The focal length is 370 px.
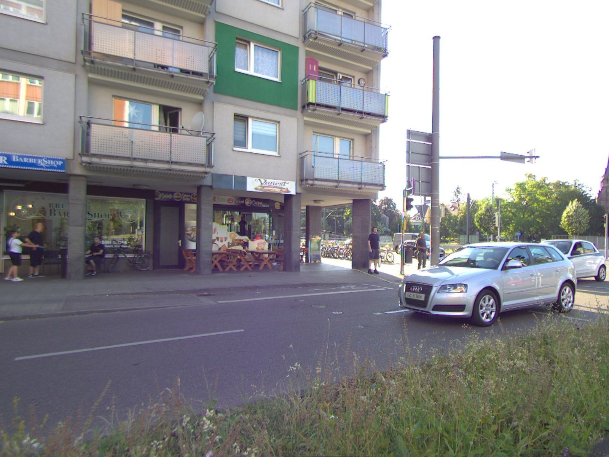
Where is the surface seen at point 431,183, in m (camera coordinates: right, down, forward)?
(6.54, -2.23, 18.93)

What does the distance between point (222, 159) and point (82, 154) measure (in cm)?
424

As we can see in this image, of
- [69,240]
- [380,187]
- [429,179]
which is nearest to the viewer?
[69,240]

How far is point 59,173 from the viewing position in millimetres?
12447

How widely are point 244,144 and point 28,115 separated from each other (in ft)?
21.0

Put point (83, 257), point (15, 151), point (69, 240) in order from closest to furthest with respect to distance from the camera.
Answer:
point (15, 151) → point (69, 240) → point (83, 257)

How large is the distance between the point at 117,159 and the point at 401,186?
34.5ft

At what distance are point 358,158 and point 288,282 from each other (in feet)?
20.5

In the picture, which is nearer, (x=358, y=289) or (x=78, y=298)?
(x=78, y=298)

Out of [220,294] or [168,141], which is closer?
[220,294]

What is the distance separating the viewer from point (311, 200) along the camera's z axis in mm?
20100

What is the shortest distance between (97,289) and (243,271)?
503 cm

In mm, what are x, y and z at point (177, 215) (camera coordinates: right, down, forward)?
(-5237, -500, 15926)

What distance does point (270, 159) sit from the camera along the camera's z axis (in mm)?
14641

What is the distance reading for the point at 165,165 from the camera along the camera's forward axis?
39.8ft

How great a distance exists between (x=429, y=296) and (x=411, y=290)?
40 cm

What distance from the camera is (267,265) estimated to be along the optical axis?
16.1 m

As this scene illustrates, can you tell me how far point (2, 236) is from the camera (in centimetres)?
1376

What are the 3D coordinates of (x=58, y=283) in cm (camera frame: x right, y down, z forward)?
(-663, 144, 1062)

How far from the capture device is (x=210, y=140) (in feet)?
42.5

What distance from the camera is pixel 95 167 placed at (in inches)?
473

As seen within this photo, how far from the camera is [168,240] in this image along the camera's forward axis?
15.7 metres

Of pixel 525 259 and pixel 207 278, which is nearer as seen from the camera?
pixel 525 259
